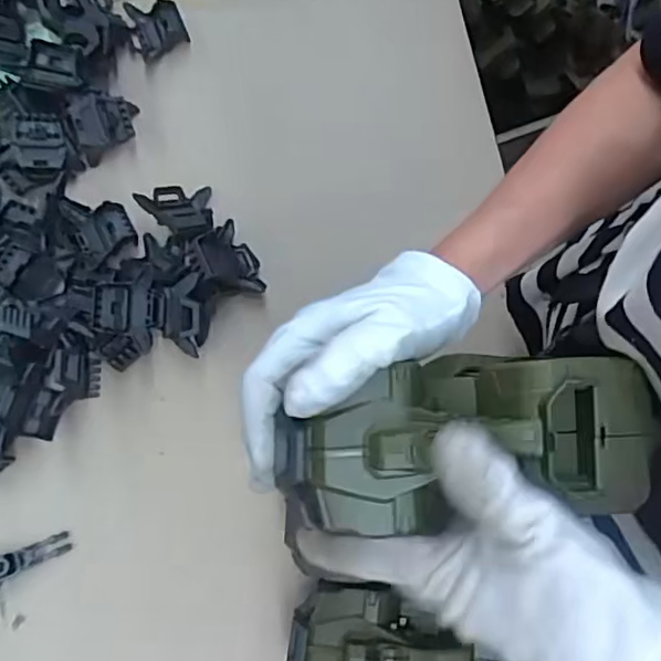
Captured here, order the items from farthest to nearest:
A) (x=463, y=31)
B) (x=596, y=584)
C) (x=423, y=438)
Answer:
(x=463, y=31), (x=423, y=438), (x=596, y=584)

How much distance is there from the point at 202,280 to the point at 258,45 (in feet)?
0.903

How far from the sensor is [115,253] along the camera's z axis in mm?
572

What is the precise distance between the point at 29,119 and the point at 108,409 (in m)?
0.269

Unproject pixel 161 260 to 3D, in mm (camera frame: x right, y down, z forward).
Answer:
(-141, -60, 567)

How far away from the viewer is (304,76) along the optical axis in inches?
25.91

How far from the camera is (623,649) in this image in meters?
0.233

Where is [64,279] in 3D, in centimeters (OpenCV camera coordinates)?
(-22.3, -4.4, 57.4)

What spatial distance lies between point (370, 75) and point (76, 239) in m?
0.328

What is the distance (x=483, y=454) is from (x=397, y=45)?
52.3 centimetres

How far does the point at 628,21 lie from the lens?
4.135 feet

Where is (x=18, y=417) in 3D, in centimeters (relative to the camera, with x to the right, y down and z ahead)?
(-23.6, 6.6, 51.9)

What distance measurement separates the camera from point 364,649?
421 millimetres

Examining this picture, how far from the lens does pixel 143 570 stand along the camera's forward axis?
61.3cm

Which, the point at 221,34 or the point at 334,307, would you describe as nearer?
the point at 334,307

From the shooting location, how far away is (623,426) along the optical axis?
30.7 cm

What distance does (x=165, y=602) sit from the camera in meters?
0.599

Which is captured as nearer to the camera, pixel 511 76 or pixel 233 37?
pixel 233 37

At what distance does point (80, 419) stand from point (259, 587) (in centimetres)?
23.2

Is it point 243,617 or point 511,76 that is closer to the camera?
point 243,617

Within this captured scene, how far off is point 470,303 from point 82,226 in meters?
0.384

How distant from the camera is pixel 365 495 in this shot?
0.962 ft

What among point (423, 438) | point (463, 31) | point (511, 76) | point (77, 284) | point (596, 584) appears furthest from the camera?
point (511, 76)
